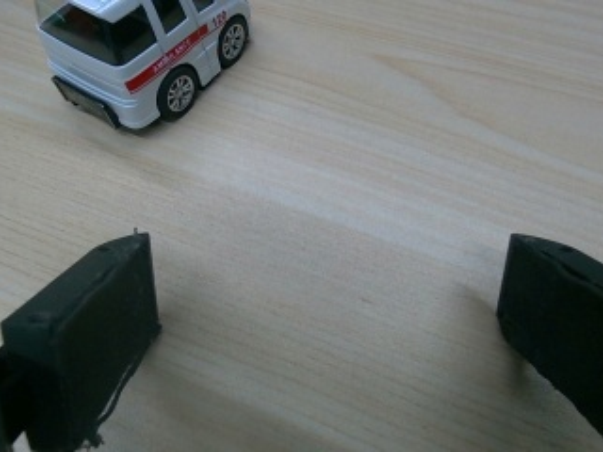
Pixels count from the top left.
(1) What is the distance between the camera and the spot at 308,119? (in millimeters)
Solution: 132
(2) What is the distance between the camera and the spot at 500,353? (in millimeters)
Solution: 97
(3) What is the distance between the camera and the spot at 291,81? (in millimeters)
Solution: 140
(4) What is the distance between the camera and the spot at 485,61? (in millimeters)
Solution: 146
(5) What is the distance between the camera and the spot at 112,174? (in millimeters)
Solution: 120
(6) What is the distance between the camera and the spot at 102,85? (in millimeters)
Solution: 113
(7) Can you tell how far the spot at 317,78 is from the camera? (in millimeters)
Solution: 141
(8) Straight-line distance, the spot at 112,174 to the spot at 500,353? (in millimeters)
Solution: 115
